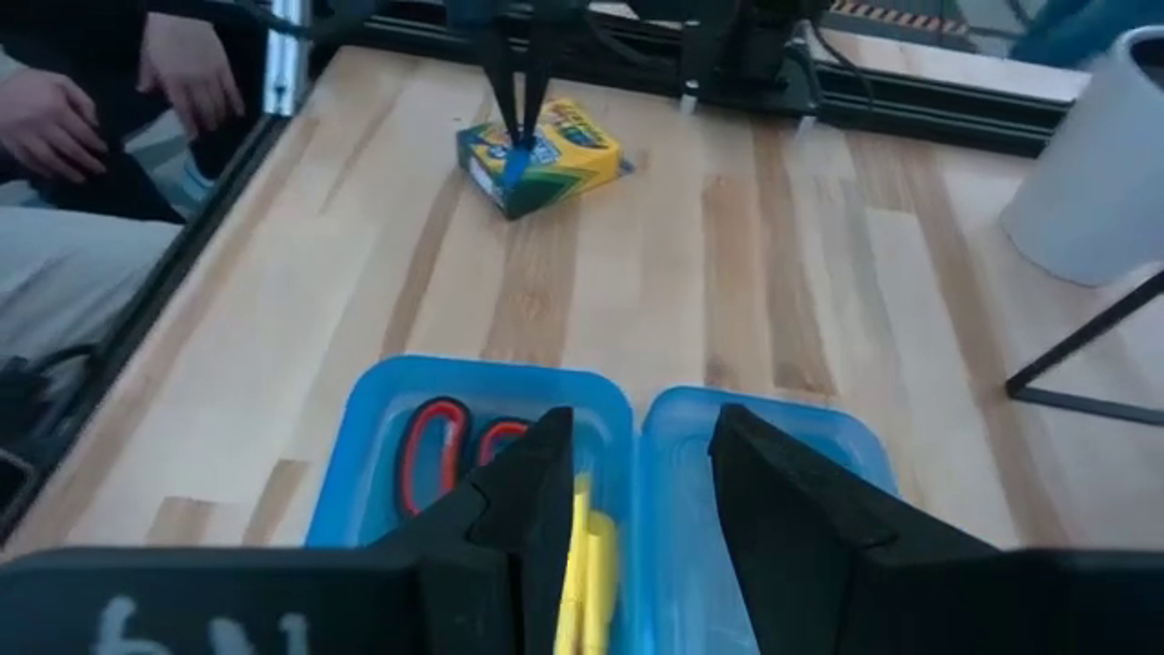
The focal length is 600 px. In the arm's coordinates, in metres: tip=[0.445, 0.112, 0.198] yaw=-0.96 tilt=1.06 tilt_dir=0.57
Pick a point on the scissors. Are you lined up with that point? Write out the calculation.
Scissors: pixel (466, 453)
Where the gripper would land if it went straight down: below the picture
Error right in the picture ≈ -0.058 m
Error up in the picture ≈ 0.091 m
Picture right, in the arm's axes = (cos(yaw), sin(yaw)) = (cos(-0.96), sin(-0.96)) = (0.574, -0.819)
Picture up, in the arm's axes = (-sin(yaw), cos(yaw)) = (0.819, 0.574)
Move = error right × picture right + error up × picture up = -0.058 × (0.574, -0.819) + 0.091 × (0.819, 0.574) = (0.041, 0.100) m
New position = tip + move = (0.445, 0.112) + (0.041, 0.100) = (0.486, 0.212) m
Distance to move = √(0.041² + 0.100²) = 0.108 m
Lined up (within 0.02 m)? 0.108 ≥ 0.02, so no
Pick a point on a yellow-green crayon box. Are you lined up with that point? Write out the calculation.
Yellow-green crayon box: pixel (575, 157)
Where the gripper would land if it went straight down: below the picture
Error right in the picture ≈ -0.010 m
Error up in the picture ≈ 0.310 m
Picture right, in the arm's axes = (cos(yaw), sin(yaw)) = (cos(-0.96), sin(-0.96)) = (0.574, -0.819)
Picture up, in the arm's axes = (-sin(yaw), cos(yaw)) = (0.819, 0.574)
Move = error right × picture right + error up × picture up = -0.010 × (0.574, -0.819) + 0.310 × (0.819, 0.574) = (0.248, 0.186) m
New position = tip + move = (0.445, 0.112) + (0.248, 0.186) = (0.693, 0.298) m
Distance to move = √(0.248² + 0.186²) = 0.310 m
Lined up (within 0.02 m)? 0.310 ≥ 0.02, so no
